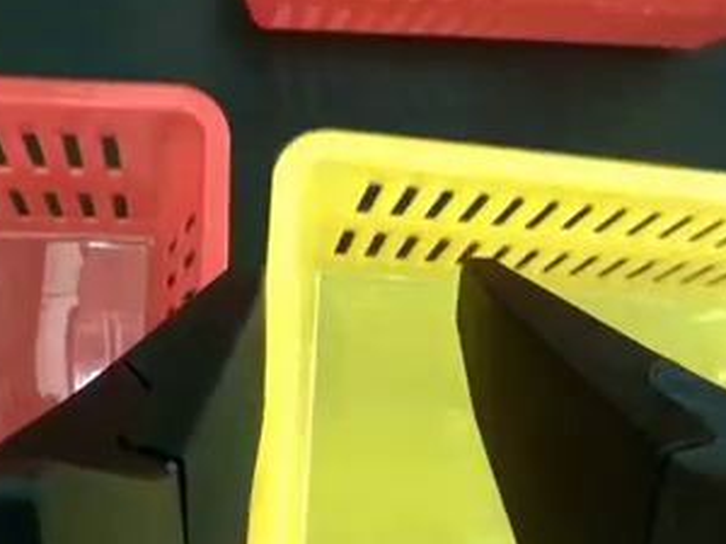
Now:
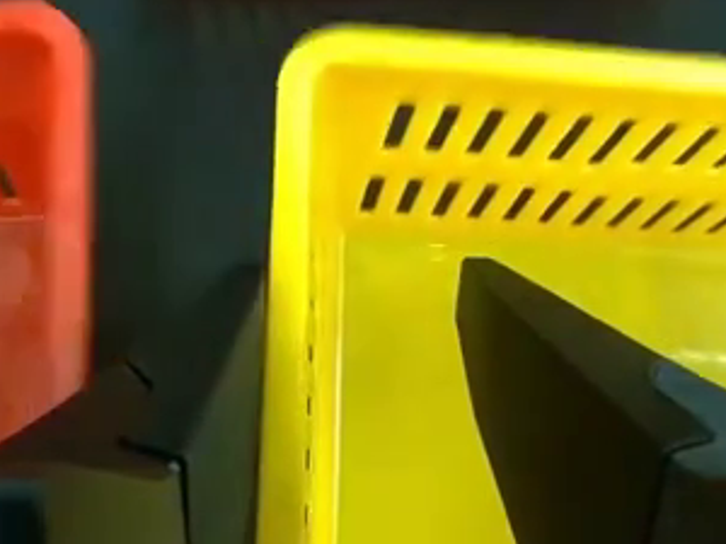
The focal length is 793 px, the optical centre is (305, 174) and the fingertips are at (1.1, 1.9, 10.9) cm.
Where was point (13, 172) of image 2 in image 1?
[133, 202]
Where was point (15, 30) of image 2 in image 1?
[172, 109]
